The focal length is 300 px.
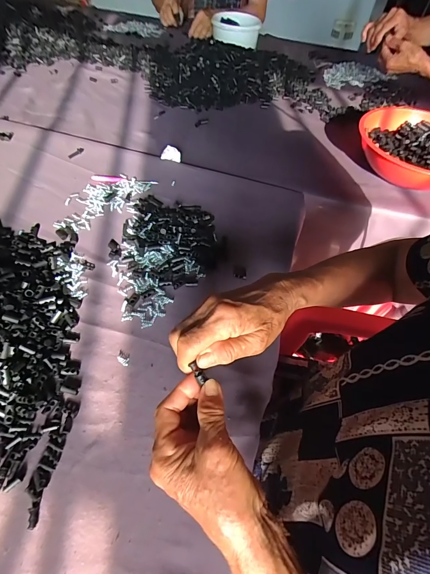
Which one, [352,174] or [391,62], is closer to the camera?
[352,174]

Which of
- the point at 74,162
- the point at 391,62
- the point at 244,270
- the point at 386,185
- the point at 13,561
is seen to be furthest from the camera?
the point at 391,62

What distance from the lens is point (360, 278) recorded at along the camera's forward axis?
1.101ft

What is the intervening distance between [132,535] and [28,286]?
0.958 ft

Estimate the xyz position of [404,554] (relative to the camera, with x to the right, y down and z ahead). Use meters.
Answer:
(0.096, 0.136, 0.152)

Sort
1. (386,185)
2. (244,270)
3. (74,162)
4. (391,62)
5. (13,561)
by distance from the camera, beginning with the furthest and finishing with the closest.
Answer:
(391,62) > (386,185) > (74,162) > (244,270) > (13,561)

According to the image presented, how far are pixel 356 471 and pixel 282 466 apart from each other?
13.2 cm

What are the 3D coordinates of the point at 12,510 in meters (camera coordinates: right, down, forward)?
(-0.182, 0.202, 0.269)

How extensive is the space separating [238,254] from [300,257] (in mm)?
278

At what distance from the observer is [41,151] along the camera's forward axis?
0.584 metres

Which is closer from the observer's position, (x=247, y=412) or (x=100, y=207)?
(x=247, y=412)

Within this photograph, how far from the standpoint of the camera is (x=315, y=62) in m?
0.984

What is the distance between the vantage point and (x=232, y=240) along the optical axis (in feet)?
1.615

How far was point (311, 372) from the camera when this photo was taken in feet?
1.561

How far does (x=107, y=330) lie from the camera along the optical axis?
378mm

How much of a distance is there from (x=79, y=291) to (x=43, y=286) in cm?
4.3

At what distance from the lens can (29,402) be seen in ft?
1.018

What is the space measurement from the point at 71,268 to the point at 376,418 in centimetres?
39.8

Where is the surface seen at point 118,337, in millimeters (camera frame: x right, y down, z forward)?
(-121, 64, 373)

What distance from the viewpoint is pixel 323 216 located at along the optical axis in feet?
2.010

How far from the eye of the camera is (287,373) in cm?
47.8

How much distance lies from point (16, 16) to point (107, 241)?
910 millimetres

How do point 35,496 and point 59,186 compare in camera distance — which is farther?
point 59,186
